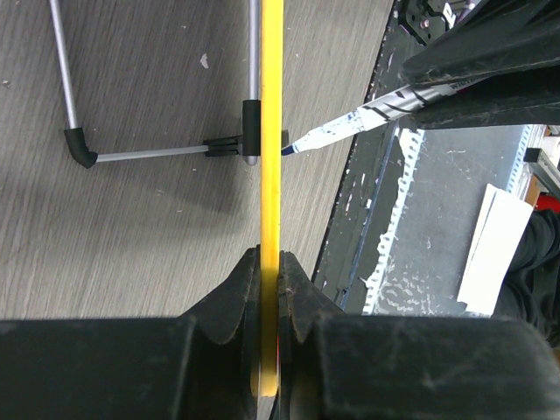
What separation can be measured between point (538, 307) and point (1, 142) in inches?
47.05

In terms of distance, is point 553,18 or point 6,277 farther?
point 6,277

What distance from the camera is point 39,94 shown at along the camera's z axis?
0.223 metres

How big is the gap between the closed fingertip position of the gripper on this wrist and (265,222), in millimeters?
40

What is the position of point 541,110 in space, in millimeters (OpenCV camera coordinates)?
(86, -33, 125)

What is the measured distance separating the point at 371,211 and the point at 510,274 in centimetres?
77.6

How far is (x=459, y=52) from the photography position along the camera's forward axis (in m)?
0.128

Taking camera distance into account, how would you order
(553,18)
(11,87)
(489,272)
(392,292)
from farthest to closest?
(489,272) > (392,292) > (11,87) > (553,18)

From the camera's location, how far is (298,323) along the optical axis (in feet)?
0.248

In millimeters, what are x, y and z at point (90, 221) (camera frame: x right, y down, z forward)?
(-129, 8, 254)

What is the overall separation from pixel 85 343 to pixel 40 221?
244mm

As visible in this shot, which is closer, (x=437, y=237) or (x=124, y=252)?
(x=124, y=252)

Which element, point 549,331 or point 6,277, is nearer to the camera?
point 6,277

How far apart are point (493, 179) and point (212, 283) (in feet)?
1.875

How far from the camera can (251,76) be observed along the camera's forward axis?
1.030 feet

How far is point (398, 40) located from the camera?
43.6 cm

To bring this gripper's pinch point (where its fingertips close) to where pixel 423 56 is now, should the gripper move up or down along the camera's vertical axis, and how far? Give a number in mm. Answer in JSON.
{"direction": "up", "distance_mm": 75}

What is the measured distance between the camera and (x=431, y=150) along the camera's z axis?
0.522 m

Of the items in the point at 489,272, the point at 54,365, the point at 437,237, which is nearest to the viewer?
the point at 54,365

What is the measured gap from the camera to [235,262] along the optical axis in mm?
341

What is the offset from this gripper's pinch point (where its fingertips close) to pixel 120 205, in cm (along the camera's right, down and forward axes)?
(-10.8, -2.2, 11.7)

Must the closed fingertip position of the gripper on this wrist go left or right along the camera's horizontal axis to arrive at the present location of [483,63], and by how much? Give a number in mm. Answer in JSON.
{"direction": "right", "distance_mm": 71}

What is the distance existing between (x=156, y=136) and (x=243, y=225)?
11.0 centimetres

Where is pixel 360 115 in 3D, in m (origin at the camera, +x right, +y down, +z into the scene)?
(0.031, -0.036, 0.146)

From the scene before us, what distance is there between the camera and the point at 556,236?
1.013 m

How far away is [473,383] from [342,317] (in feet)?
0.038

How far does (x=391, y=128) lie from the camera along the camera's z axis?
45.6cm
